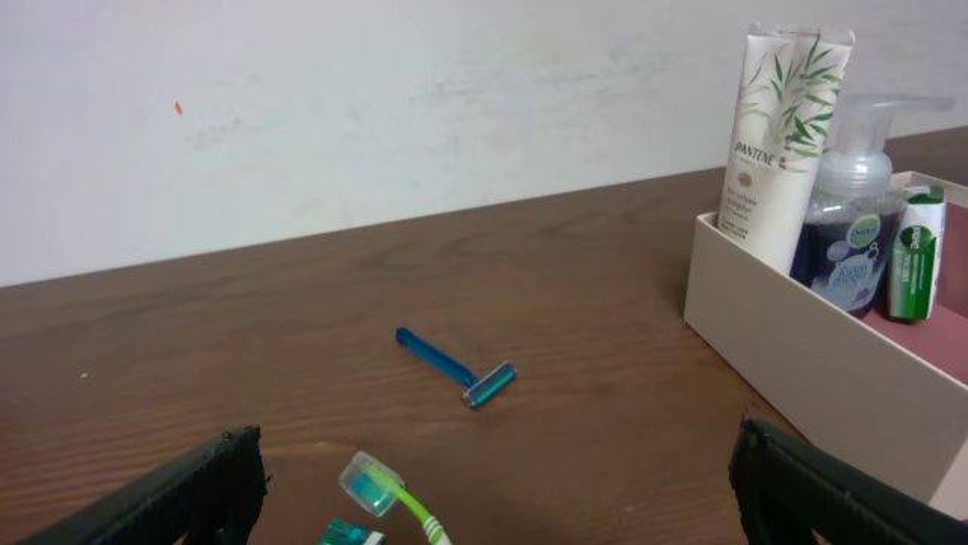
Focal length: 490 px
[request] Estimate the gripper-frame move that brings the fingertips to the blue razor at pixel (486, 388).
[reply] In the gripper's frame, the offset from the fingertips to the blue razor at pixel (486, 388) is 1 millimetre to the left, 146 millimetres down and 197 millimetres forward.
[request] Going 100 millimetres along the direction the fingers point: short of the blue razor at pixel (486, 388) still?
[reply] yes
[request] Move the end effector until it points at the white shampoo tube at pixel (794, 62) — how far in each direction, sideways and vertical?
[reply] That's 166 millimetres to the right and 59 millimetres up.
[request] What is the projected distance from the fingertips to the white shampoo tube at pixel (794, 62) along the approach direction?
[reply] Estimated 215 millimetres.
